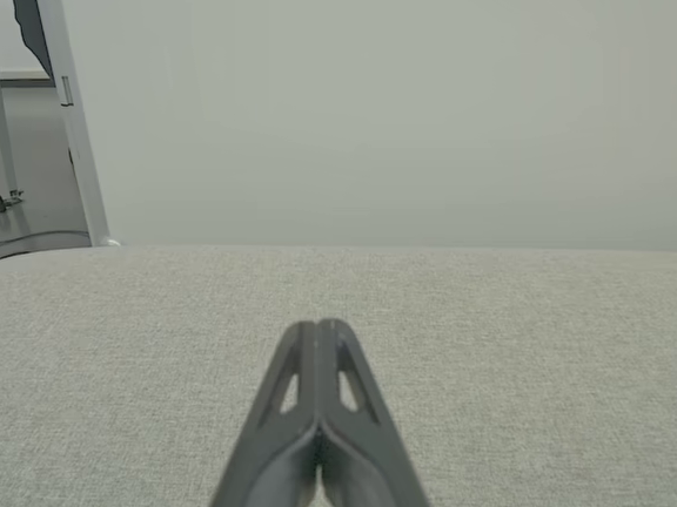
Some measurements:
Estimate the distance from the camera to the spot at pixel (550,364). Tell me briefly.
Roughly 0.334 m from the viewpoint.
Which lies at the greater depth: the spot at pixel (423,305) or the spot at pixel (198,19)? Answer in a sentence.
The spot at pixel (198,19) is farther.
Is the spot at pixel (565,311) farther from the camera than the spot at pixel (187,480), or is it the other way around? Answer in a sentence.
The spot at pixel (565,311) is more distant.
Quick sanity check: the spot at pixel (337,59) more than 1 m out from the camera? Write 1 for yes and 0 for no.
0
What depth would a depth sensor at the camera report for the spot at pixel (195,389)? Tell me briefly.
0.313 m.
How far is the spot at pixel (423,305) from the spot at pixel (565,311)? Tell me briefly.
0.093 m
